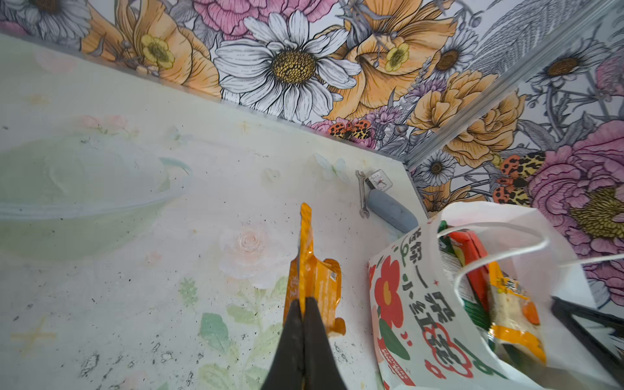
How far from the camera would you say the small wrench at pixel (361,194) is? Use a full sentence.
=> The camera is separated from the small wrench at pixel (361,194) by 23.4 in.
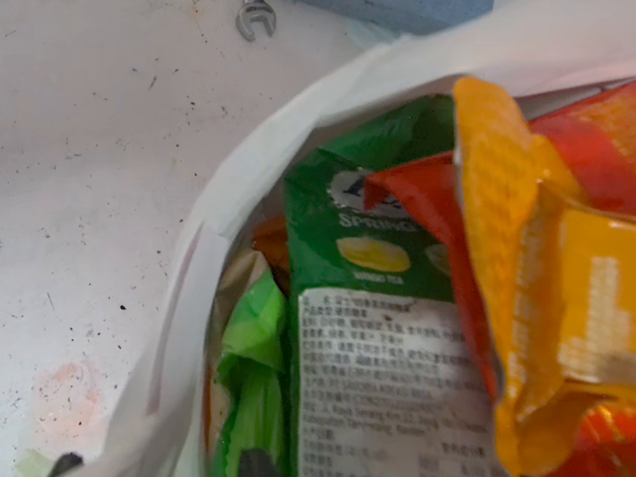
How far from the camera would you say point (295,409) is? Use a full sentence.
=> The camera is separated from point (295,409) by 5.1 in.
